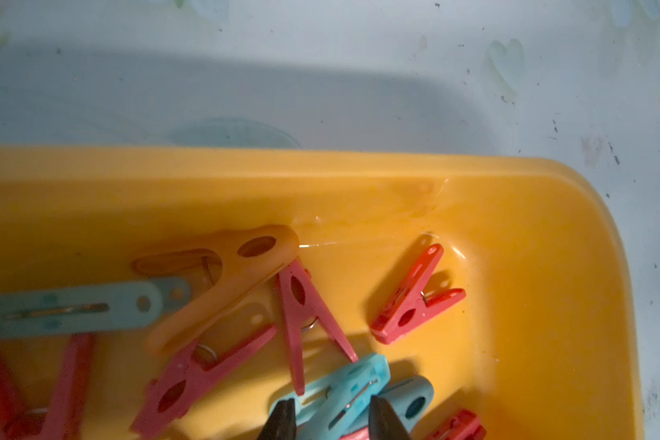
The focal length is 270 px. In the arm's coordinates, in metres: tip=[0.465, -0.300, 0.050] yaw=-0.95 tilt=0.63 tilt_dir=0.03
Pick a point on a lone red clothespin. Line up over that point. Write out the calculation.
Lone red clothespin: pixel (414, 297)
Where the gripper would land: (307, 371)
Error right in the image ≈ 0.054 m
Error up in the image ≈ 0.029 m
Image right, in the arm's axes = (cos(yaw), sin(yaw)) = (cos(-0.95), sin(-0.95)) = (0.582, -0.813)
Image up, in the arm's axes = (-sin(yaw), cos(yaw)) = (0.813, 0.582)
Move = error right × image right + error up × image up = 0.054 × (0.582, -0.813) + 0.029 × (0.813, 0.582) = (0.055, -0.027) m
Target = tip + move = (0.465, -0.300) + (0.055, -0.027) = (0.520, -0.327) m
Distance to move = √(0.055² + (-0.027)²) = 0.061 m
Lined up already (within 0.02 m)? 0.061 ≥ 0.02, so no
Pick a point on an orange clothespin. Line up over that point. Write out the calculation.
Orange clothespin: pixel (226, 285)
Where the gripper would land: (307, 371)
Error right in the image ≈ -0.035 m
Error up in the image ≈ 0.039 m
Image right, in the arm's axes = (cos(yaw), sin(yaw)) = (cos(-0.95), sin(-0.95)) = (0.582, -0.813)
Image up, in the arm's axes = (-sin(yaw), cos(yaw)) = (0.813, 0.582)
Move = error right × image right + error up × image up = -0.035 × (0.582, -0.813) + 0.039 × (0.813, 0.582) = (0.011, 0.051) m
Target = tip + move = (0.465, -0.300) + (0.011, 0.051) = (0.476, -0.249) m
Distance to move = √(0.011² + 0.051²) = 0.052 m
Lined up already (within 0.02 m)? 0.052 ≥ 0.02, so no
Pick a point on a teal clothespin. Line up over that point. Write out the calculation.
Teal clothespin: pixel (355, 379)
Where the gripper would land: (307, 371)
Error right in the image ≈ 0.021 m
Error up in the image ≈ -0.004 m
Image right, in the arm's axes = (cos(yaw), sin(yaw)) = (cos(-0.95), sin(-0.95)) = (0.582, -0.813)
Image up, in the arm's axes = (-sin(yaw), cos(yaw)) = (0.813, 0.582)
Move = error right × image right + error up × image up = 0.021 × (0.582, -0.813) + (-0.004) × (0.813, 0.582) = (0.009, -0.019) m
Target = tip + move = (0.465, -0.300) + (0.009, -0.019) = (0.474, -0.319) m
Distance to move = √(0.009² + (-0.019)²) = 0.021 m
Lined up already (within 0.02 m)? 0.021 ≥ 0.02, so no
